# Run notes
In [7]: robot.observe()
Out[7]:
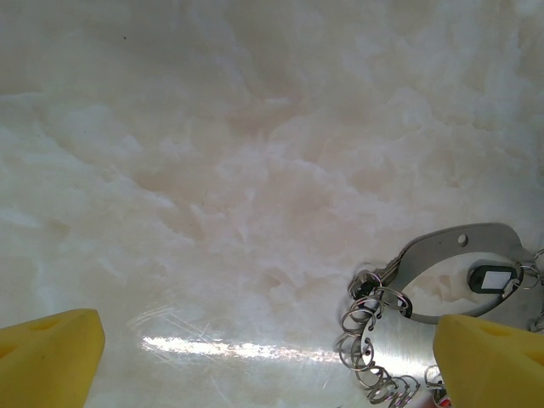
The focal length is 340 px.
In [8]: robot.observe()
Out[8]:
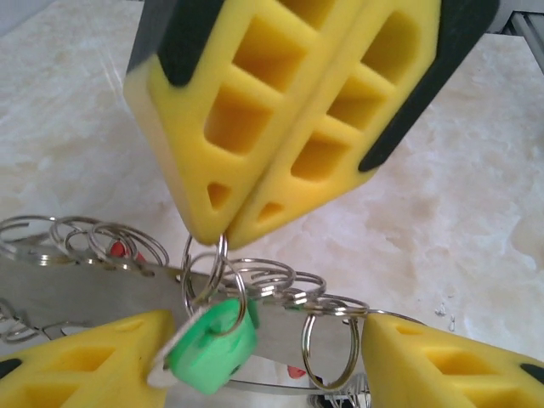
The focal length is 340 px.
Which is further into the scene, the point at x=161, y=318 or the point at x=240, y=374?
Between the point at x=161, y=318 and the point at x=240, y=374, the one lying at greater depth is the point at x=240, y=374.

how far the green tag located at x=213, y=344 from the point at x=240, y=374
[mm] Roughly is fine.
Measured in 3D, the distance from the green tag located at x=213, y=344 to the point at x=240, y=374 is 135 millimetres.

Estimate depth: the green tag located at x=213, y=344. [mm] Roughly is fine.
The camera is separated from the green tag located at x=213, y=344 by 79 millimetres.

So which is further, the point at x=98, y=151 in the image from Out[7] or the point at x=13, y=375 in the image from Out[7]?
For the point at x=98, y=151 in the image from Out[7] versus the point at x=13, y=375 in the image from Out[7], the deeper object is the point at x=98, y=151 in the image from Out[7].

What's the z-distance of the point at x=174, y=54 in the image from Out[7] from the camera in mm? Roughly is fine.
The picture puts the point at x=174, y=54 in the image from Out[7] at a depth of 175 millimetres.

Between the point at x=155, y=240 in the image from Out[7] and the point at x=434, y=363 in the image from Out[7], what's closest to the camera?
Looking at the point at x=155, y=240 in the image from Out[7] and the point at x=434, y=363 in the image from Out[7], the camera sits closer to the point at x=155, y=240 in the image from Out[7].

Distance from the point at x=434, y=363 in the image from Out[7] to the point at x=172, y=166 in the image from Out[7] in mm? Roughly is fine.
The straight-line distance between the point at x=172, y=166 in the image from Out[7] and the point at x=434, y=363 in the image from Out[7] is 238 millimetres.

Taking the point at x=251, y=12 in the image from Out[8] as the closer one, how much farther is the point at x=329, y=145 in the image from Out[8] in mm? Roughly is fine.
The depth offset of the point at x=329, y=145 in the image from Out[8] relative to the point at x=251, y=12 in the image from Out[8] is 22 millimetres.

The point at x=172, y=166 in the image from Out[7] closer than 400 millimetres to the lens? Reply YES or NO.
YES

